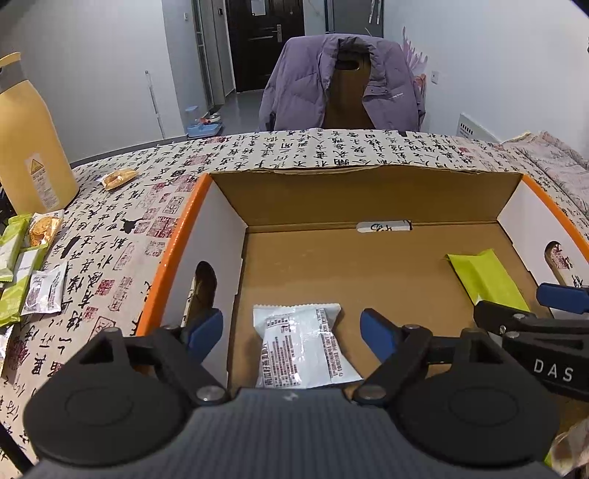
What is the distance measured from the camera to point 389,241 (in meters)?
0.247

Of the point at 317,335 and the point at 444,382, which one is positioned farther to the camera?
the point at 317,335

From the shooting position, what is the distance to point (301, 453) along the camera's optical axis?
0.133ft

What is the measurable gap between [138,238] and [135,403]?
0.272m

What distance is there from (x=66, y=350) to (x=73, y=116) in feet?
10.533

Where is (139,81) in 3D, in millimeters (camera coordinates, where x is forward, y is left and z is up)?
(1922, 1416, 1514)

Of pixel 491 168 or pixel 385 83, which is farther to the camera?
pixel 385 83

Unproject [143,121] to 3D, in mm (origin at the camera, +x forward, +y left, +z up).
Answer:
(2196, 1450, 1209)

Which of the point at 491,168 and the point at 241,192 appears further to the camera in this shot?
the point at 491,168

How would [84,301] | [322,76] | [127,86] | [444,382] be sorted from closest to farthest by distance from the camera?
[444,382] → [84,301] → [322,76] → [127,86]

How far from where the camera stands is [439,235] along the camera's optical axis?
247 mm

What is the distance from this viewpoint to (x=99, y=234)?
0.290 meters

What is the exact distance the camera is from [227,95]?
3.747m

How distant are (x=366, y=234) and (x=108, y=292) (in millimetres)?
257

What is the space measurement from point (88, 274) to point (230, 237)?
6.93 inches

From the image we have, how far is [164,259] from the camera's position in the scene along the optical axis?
5.82 inches

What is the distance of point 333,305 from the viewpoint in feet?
0.635

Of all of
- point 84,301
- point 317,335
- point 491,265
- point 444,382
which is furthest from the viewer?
point 84,301

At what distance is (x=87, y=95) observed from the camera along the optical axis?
1.896 meters

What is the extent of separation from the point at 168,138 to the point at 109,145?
73.2cm

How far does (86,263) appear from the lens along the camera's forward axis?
25.3 centimetres

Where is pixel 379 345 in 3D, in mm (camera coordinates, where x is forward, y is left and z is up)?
(117, -40, -46)

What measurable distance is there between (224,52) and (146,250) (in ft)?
14.030
